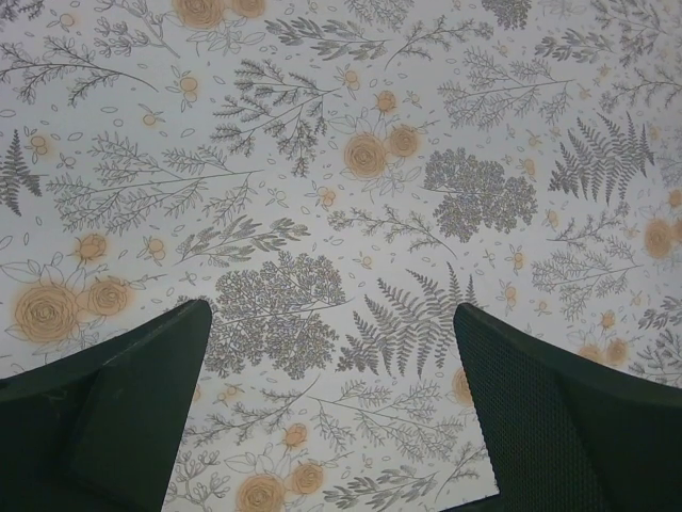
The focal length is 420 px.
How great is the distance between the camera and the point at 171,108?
0.327 m

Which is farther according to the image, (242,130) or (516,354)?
(242,130)

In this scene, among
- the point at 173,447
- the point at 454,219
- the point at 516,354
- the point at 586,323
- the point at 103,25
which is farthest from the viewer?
the point at 586,323

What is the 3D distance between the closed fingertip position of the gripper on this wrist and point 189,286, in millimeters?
212

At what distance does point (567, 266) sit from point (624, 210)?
4.05 inches

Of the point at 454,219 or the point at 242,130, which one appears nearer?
the point at 242,130

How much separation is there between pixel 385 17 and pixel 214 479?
0.426 metres

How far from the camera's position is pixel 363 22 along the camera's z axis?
1.226 feet

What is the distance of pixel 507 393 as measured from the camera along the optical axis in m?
0.103

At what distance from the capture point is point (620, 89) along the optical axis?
46.1 centimetres

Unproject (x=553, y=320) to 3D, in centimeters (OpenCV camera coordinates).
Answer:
(22.9, 6.3, 43.1)

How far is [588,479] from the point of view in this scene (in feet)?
0.230

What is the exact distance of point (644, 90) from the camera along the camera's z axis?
0.471 m

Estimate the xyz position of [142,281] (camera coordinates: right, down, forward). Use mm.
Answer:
(-146, 16, 320)

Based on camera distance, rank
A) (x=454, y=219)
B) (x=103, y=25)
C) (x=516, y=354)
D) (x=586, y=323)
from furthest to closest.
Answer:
(x=586, y=323) → (x=454, y=219) → (x=103, y=25) → (x=516, y=354)

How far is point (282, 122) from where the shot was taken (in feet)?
1.155

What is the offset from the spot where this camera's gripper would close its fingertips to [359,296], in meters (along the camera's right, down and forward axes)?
(0.025, 0.014, 0.220)

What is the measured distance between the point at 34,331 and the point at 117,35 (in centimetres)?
22.9

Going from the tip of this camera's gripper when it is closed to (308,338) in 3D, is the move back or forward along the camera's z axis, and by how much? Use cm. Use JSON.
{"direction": "forward", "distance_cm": 20.7}

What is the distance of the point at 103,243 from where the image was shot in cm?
31.2

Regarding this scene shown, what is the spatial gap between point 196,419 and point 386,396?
16.3 cm

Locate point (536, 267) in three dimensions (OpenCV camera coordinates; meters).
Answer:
(0.208, 0.007, 0.425)

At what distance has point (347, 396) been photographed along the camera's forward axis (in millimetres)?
366

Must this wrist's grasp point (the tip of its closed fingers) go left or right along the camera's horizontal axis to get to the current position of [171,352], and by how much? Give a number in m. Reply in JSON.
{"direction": "left", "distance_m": 0.044}

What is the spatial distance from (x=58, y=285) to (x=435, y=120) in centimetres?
34.6

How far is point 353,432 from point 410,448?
60mm

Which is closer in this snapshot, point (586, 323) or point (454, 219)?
point (454, 219)
